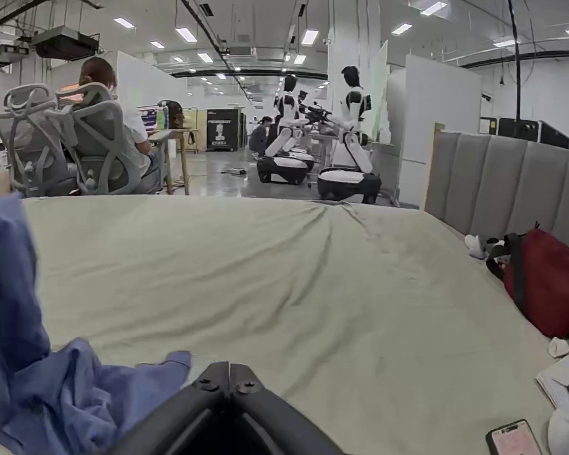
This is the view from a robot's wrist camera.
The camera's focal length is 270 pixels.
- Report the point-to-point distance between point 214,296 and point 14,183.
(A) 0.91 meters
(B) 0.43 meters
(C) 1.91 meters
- C
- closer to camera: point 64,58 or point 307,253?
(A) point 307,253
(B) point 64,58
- A
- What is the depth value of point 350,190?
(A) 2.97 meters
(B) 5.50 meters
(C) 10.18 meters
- A
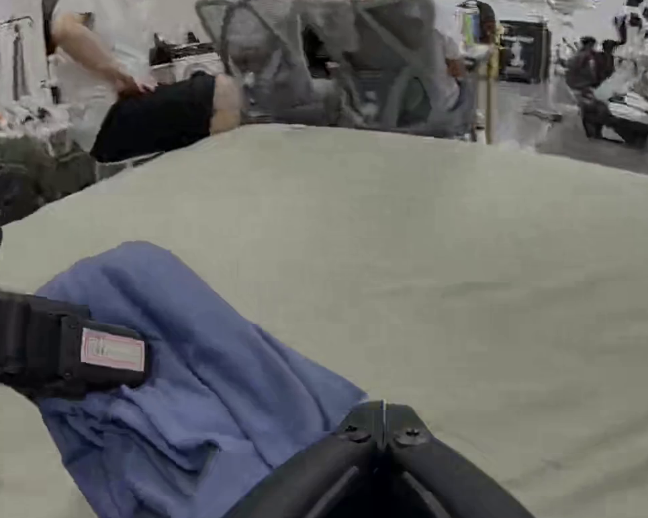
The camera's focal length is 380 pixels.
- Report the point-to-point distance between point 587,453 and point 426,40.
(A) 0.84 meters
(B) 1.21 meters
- B
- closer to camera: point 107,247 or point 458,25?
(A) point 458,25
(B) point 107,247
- B
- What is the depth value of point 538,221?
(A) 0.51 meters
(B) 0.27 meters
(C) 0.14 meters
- A
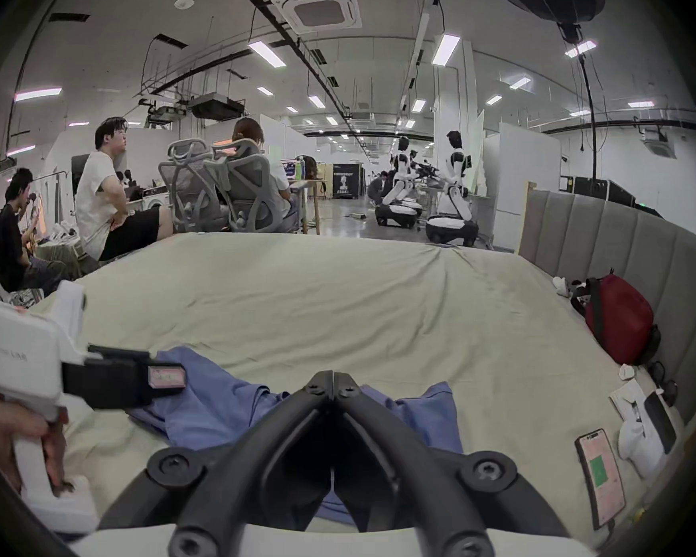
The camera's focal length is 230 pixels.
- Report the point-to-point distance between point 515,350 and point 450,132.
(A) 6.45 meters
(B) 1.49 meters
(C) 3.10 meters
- C
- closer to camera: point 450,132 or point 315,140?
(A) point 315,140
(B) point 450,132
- B
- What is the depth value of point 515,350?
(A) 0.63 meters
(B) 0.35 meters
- B
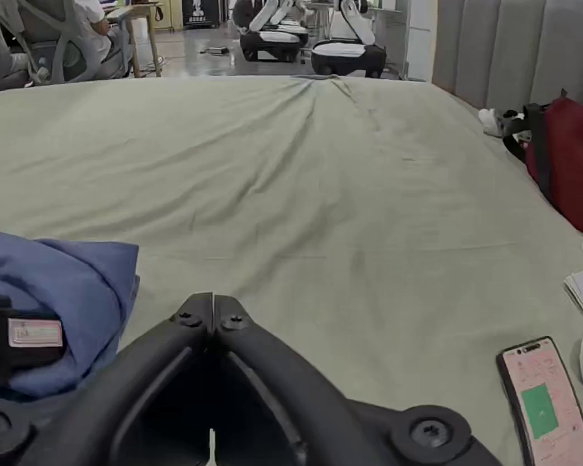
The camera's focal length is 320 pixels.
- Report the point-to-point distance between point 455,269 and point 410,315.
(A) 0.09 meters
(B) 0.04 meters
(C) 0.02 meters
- A
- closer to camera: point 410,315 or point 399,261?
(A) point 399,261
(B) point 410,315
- B
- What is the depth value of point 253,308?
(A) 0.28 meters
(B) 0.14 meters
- A
